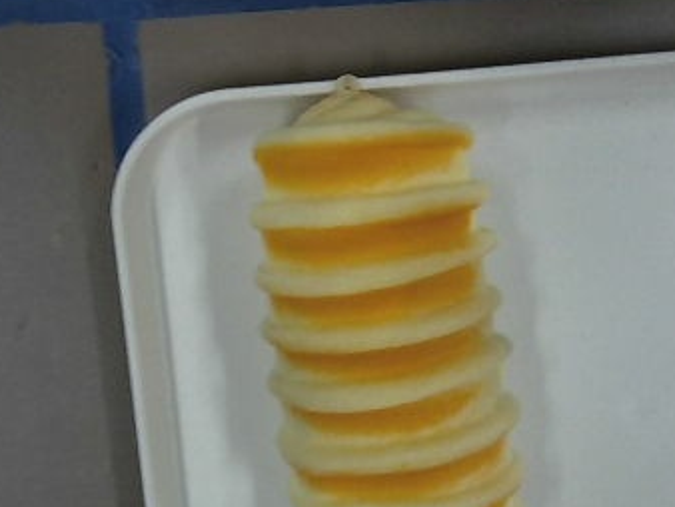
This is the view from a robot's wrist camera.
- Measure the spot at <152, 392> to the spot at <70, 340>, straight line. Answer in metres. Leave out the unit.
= 0.030
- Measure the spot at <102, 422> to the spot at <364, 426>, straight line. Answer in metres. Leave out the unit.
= 0.087
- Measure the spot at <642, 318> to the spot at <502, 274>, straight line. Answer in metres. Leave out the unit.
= 0.046
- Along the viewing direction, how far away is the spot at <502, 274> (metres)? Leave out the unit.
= 0.280
